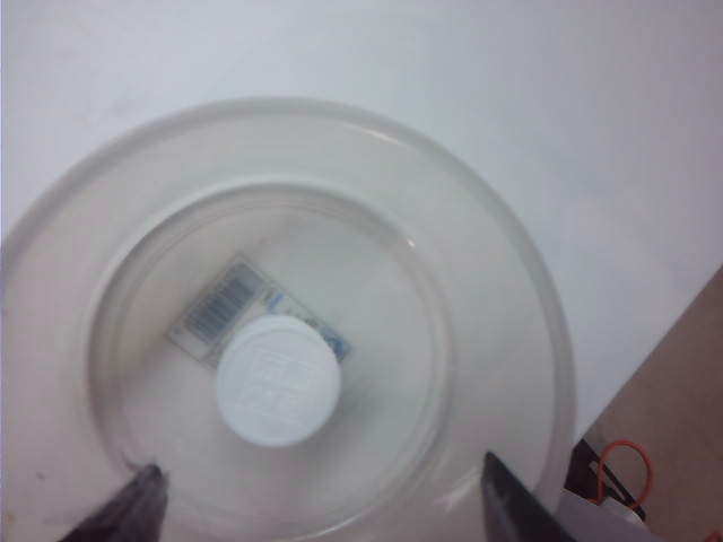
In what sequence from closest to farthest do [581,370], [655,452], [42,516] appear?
[42,516], [581,370], [655,452]

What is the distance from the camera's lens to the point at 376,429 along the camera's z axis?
0.684ft

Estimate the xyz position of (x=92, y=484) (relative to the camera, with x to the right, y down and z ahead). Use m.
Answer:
(-0.100, 0.076, 0.184)

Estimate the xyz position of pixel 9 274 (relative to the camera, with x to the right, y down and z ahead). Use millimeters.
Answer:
(-125, 1, 178)

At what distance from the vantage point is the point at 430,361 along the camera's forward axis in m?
0.214

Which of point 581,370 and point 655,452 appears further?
point 655,452

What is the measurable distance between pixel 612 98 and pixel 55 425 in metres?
0.263

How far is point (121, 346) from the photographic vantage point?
0.186 m

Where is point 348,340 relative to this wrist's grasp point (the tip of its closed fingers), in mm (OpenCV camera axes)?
(0, -11, 111)

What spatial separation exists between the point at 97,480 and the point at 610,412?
3.531 feet

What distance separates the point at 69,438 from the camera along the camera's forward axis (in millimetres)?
182

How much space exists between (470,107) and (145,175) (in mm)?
133

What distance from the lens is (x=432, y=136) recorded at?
214 mm

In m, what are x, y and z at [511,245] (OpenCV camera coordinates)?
(0.061, -0.012, 0.223)

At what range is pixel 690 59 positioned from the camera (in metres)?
0.244

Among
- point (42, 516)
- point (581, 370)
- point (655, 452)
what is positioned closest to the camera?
point (42, 516)

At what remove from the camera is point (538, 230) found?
226 mm

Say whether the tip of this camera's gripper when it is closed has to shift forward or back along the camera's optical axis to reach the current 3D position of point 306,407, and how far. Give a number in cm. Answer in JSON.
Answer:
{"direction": "forward", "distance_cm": 3.9}

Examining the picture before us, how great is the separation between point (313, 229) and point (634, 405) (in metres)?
1.083

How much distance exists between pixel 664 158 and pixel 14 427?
11.38 inches

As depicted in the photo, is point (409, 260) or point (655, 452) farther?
point (655, 452)

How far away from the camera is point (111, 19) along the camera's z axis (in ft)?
0.606

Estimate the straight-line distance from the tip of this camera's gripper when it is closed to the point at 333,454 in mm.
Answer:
115

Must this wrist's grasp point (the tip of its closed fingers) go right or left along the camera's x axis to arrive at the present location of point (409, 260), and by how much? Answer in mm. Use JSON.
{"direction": "right", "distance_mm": 25}

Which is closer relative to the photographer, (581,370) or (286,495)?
(286,495)

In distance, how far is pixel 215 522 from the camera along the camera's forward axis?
194mm

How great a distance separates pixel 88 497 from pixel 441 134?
19.2 cm
